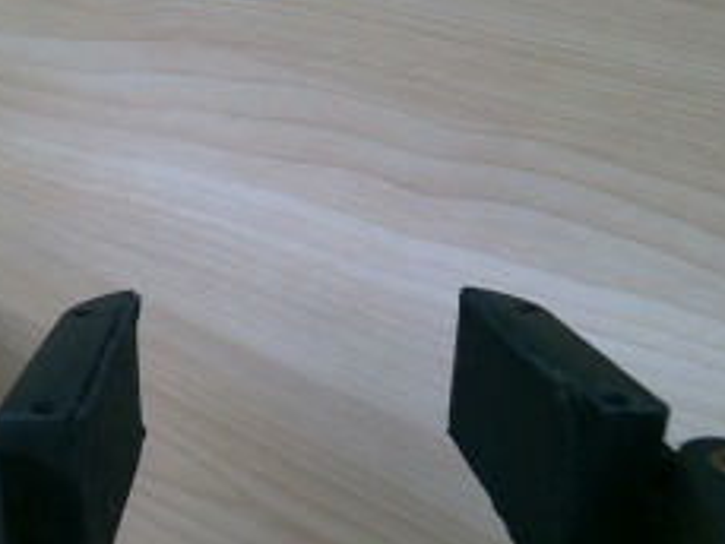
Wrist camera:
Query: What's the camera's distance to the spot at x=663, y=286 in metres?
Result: 0.211 meters
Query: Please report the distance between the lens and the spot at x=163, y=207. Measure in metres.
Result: 0.216 meters
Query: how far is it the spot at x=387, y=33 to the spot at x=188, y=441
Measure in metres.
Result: 0.159 meters
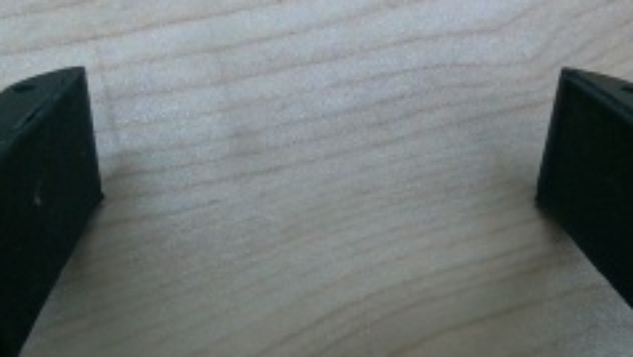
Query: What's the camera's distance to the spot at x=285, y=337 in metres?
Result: 0.111 meters
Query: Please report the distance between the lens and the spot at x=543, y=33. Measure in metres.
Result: 0.131 meters
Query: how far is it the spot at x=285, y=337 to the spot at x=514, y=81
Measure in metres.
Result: 0.073 meters
